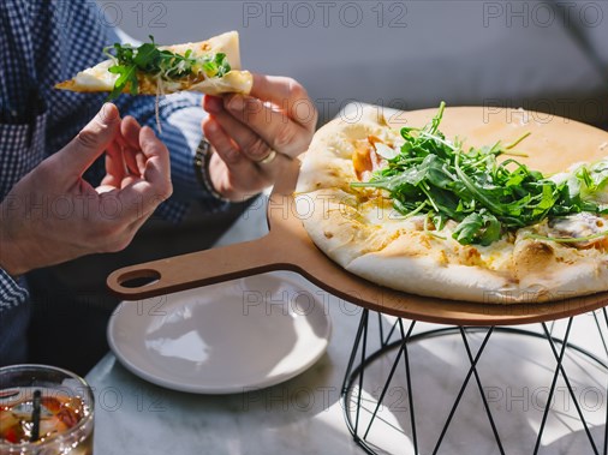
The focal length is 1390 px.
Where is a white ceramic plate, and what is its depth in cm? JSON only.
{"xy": [224, 334], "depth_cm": 117.5}
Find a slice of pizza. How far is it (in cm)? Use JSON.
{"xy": [166, 70], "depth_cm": 122.2}
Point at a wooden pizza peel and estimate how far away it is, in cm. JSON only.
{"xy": [367, 294], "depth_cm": 97.3}
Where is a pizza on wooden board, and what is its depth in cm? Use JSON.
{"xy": [487, 213], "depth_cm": 105.3}
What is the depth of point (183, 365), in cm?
113.2
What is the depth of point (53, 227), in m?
1.137
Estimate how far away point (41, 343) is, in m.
1.483
